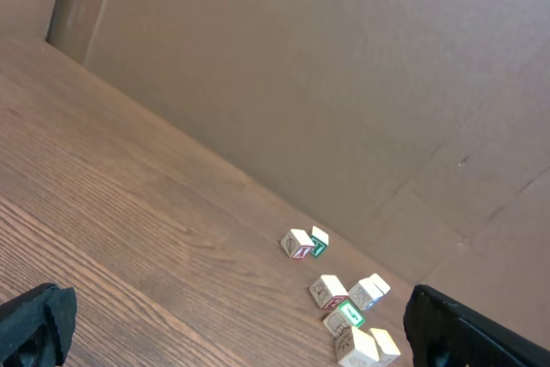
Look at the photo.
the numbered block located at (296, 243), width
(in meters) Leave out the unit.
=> 0.039
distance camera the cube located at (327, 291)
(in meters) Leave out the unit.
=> 0.412
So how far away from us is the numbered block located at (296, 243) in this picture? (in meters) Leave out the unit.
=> 0.471
